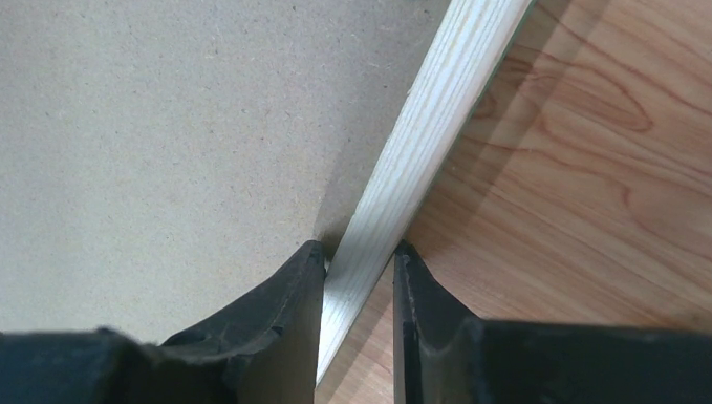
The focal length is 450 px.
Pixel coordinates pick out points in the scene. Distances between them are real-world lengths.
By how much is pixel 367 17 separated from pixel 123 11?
0.271ft

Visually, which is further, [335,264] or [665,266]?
[335,264]

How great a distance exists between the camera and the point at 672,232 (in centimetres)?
11.4

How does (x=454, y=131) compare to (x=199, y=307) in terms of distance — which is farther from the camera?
(x=199, y=307)

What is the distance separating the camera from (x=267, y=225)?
0.159 meters

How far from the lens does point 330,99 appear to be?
128 millimetres

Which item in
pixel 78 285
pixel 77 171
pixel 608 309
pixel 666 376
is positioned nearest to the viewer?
pixel 666 376

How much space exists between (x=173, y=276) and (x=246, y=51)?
10.8 centimetres

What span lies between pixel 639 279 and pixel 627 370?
109 mm

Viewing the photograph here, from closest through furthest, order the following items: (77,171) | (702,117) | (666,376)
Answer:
(666,376) < (702,117) < (77,171)

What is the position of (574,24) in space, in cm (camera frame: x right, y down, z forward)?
(5.1, -4.2, 10.3)

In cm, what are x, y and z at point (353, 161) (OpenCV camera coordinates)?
(0.0, -1.2, 13.4)

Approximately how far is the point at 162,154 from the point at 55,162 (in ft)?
0.204

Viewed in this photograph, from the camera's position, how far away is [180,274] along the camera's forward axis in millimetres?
190

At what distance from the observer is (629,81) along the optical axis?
0.339 ft

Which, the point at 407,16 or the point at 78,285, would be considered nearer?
the point at 407,16

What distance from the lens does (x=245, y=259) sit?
0.561 ft

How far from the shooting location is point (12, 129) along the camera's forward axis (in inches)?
7.58

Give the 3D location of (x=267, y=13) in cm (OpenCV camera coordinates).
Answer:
(-2.4, -5.2, 12.3)

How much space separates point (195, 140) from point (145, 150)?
0.084 feet

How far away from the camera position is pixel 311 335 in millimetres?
116

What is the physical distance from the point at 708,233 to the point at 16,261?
0.301 m

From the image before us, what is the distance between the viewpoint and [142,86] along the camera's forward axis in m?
0.153
